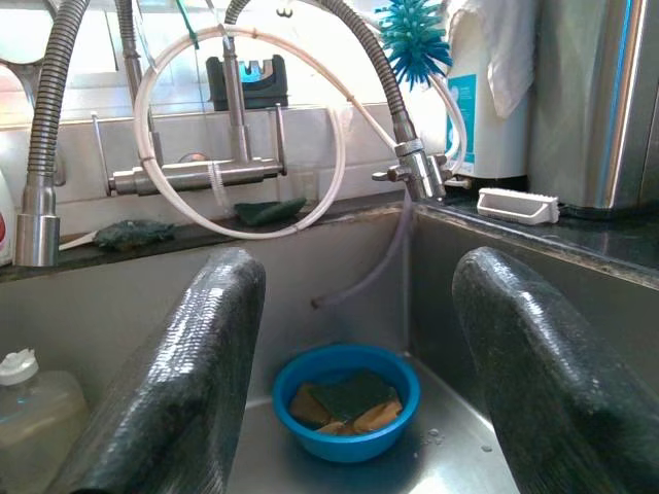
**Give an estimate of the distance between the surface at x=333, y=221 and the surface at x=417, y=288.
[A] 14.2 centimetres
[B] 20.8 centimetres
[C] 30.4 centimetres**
A

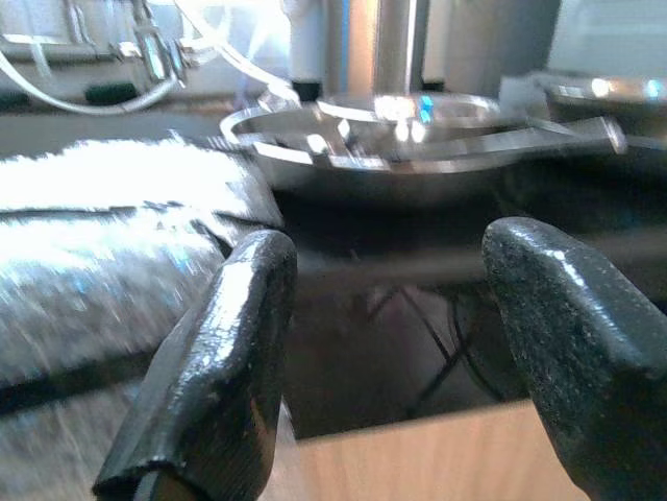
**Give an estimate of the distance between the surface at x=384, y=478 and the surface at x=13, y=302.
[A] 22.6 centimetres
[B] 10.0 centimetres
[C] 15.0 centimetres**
A

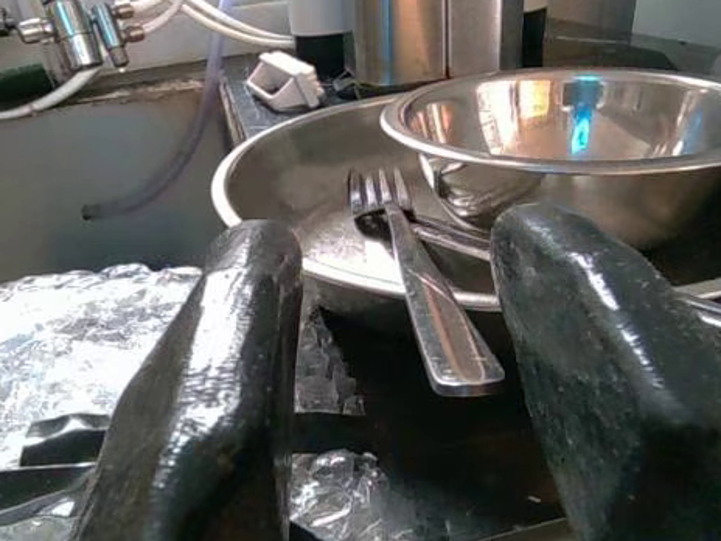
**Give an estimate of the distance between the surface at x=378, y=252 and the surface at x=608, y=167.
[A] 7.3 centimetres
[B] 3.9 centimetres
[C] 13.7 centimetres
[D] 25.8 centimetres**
A

